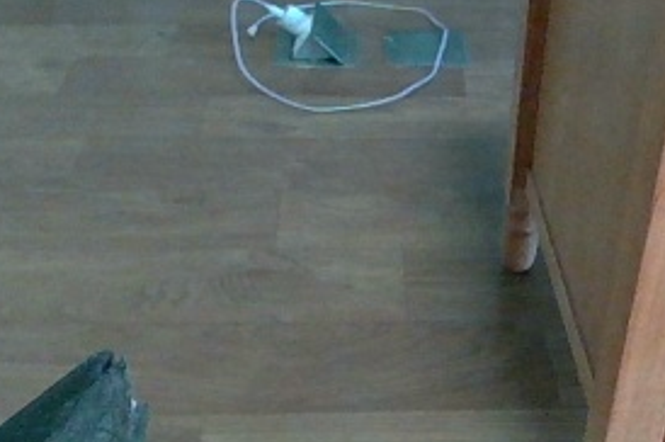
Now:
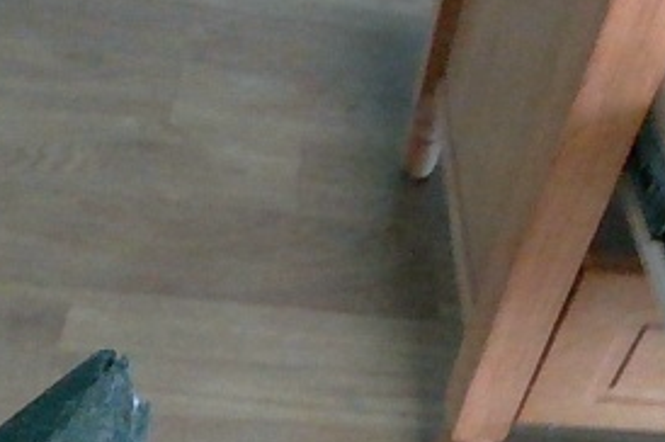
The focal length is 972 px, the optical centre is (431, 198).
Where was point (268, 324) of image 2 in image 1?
[393, 428]
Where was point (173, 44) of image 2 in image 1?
[271, 178]
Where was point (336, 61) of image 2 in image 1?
[426, 173]
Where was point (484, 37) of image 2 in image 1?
[566, 120]
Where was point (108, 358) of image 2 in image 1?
on the gripper
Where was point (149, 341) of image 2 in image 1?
out of view
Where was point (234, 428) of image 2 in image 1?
out of view
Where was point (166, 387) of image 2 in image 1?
out of view
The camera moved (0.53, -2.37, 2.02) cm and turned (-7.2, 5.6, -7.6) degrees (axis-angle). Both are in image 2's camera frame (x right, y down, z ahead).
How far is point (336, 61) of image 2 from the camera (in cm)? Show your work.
In image 1: (426, 173)
Lens distortion: small
Corrected for the turn = (426, 173) rotated by (7.2, -5.6, 7.6) degrees = (342, 43)
Parallax in y = 43 - 61 = -18 px
Pixels from centre = 43 - 198 = -155 px
Depth = (focal length · move down - pixels from centre · move ahead) / parallax = (972 · (-2.37) - (-155) · 2.02) / (-18) = (-2303.64 - (-313.1)) / (-18) = -1990.54 / (-18) = 110.6 cm
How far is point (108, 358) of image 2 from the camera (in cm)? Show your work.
In image 1: it moves with the camera, so can't triangulate
Depth by eye ≈ 9.4 cm
